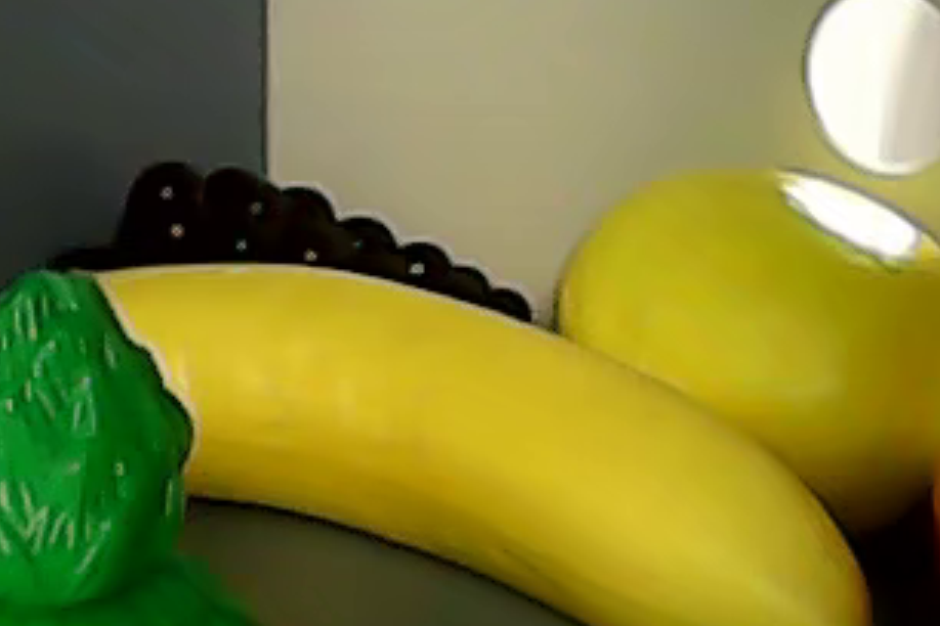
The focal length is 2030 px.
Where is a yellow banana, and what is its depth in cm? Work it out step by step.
Position in the image: (425, 421)
Edge pixels: (451, 559), (534, 328)
Span in the image = √((534 - 451)² + (559 - 328)²) = 245 px
True span ≈ 3.5 cm
Distance = focal length · true span / span in the image = 2030 · 3.5 / 245 = 29.0 cm
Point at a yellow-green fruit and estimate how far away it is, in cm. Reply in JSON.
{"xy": [781, 299], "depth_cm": 29.2}
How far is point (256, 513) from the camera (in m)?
0.311
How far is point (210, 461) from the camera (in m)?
0.302
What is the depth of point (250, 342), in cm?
29.3
